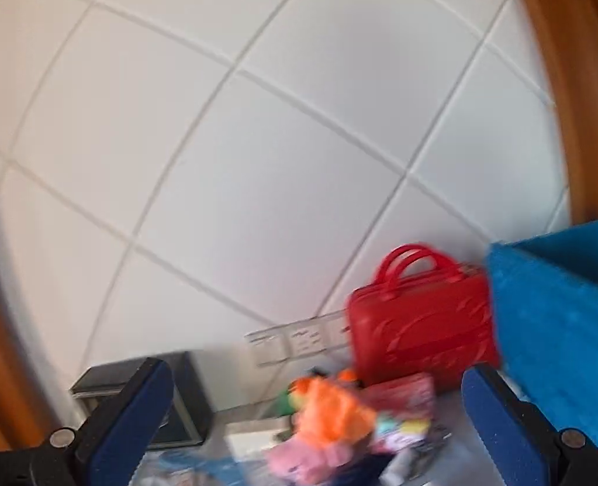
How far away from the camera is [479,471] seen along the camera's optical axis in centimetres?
41.5

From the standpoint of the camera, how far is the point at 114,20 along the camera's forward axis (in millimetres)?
611

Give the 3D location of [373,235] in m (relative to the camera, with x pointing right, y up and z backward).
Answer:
(0.154, 0.015, -0.738)

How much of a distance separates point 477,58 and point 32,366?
4.434 feet

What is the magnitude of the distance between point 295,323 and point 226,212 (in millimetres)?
272

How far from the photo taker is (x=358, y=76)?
682 millimetres

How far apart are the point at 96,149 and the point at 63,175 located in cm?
10.0

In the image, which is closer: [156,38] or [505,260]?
[505,260]

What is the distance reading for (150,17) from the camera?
0.620m

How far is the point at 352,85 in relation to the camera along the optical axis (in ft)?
2.246

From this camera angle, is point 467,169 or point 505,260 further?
point 467,169

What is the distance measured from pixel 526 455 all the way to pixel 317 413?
19.45 inches

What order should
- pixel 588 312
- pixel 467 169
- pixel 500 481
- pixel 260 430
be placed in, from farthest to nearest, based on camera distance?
pixel 467 169
pixel 260 430
pixel 500 481
pixel 588 312

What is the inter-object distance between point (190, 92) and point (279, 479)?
0.741 metres

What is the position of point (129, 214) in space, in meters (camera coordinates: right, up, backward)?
(-0.352, 0.061, -0.686)

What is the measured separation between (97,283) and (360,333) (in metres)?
0.565

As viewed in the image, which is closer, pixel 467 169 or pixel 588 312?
pixel 588 312

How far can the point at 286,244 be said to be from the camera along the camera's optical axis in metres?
0.725

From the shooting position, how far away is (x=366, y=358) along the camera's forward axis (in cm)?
61.8

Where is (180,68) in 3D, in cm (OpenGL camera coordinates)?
(-24.6, 36.0, -64.9)

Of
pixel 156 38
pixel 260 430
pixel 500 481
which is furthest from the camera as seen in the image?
pixel 156 38

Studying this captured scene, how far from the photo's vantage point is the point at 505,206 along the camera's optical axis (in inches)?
29.64

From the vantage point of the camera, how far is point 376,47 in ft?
2.212
